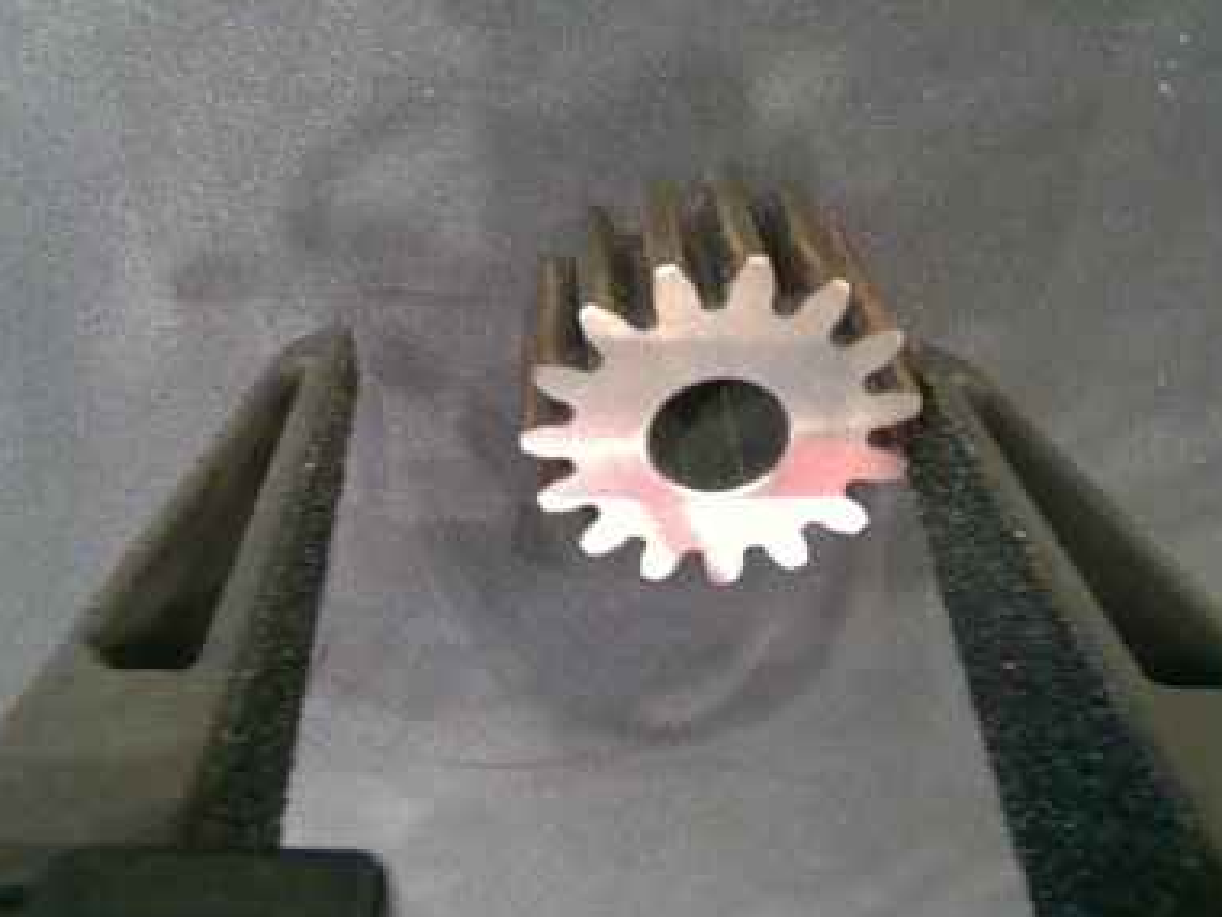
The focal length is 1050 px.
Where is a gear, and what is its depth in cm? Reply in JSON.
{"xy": [718, 384], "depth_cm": 11.5}
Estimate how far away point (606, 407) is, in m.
0.107
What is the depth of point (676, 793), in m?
0.183
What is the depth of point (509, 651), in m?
0.164
